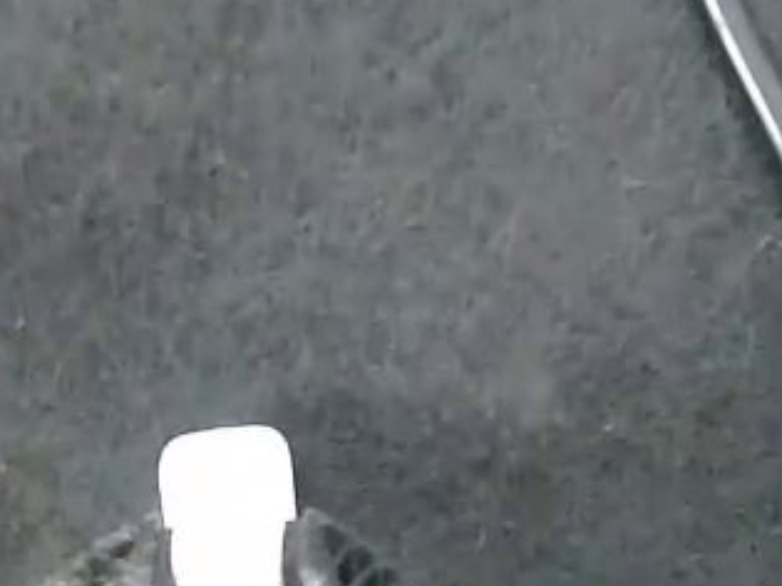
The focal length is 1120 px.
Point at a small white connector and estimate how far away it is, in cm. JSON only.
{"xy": [229, 502], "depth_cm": 12.7}
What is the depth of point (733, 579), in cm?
14.2
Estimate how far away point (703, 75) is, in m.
0.126
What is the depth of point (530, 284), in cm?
13.3
